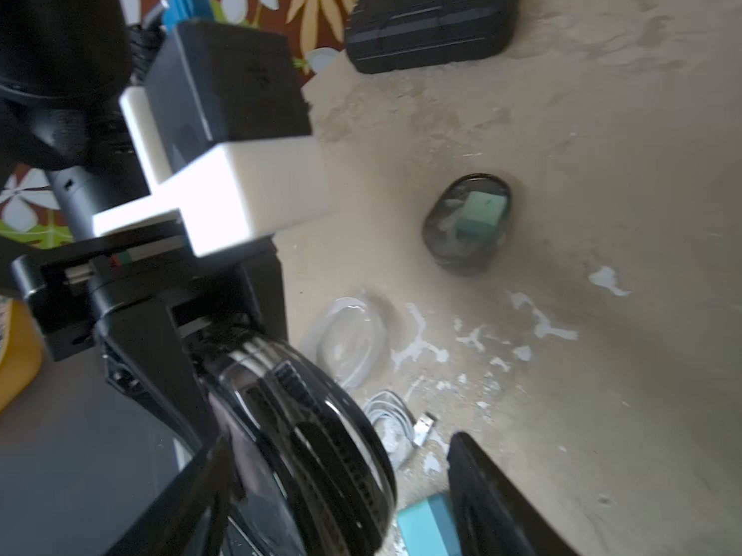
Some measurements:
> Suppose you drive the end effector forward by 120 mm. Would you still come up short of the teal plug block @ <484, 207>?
yes
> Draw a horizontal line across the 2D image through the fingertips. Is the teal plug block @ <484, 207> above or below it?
above
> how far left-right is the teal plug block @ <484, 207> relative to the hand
152 mm right
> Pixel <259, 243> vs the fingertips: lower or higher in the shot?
higher
